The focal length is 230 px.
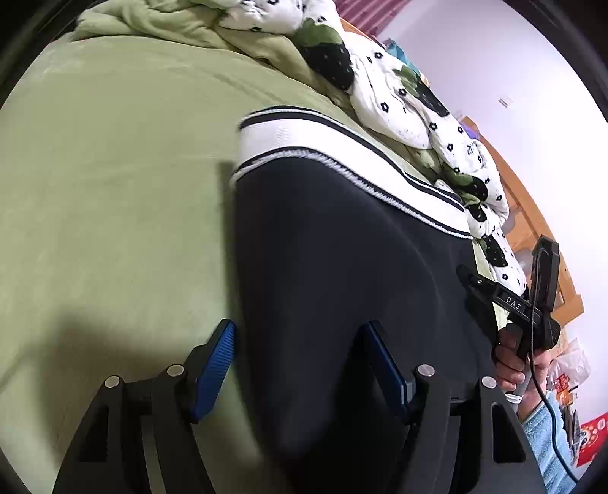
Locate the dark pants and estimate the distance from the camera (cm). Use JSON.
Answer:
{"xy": [342, 266], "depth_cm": 12.7}

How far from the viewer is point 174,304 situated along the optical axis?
0.097 m

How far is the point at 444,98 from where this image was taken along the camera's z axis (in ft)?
3.653

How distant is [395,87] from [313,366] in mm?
679

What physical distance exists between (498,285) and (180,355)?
0.967ft

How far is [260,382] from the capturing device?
9.6 cm

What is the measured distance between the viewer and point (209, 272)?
116mm

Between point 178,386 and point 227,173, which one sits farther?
point 227,173

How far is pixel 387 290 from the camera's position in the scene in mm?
143

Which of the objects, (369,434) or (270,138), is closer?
(369,434)

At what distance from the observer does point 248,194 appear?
12.7cm

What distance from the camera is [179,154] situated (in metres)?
0.142

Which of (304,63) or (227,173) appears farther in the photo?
(304,63)

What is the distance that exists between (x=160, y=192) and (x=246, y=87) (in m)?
0.251

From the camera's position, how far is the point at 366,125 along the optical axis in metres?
0.484

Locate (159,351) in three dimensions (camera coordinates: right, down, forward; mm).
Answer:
(-61, 38, 83)

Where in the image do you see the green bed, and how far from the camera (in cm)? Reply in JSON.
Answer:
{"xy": [114, 190], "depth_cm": 10.1}

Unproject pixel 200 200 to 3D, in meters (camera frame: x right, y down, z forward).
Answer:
(-0.062, -0.040, 0.134)

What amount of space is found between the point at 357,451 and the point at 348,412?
0.026m
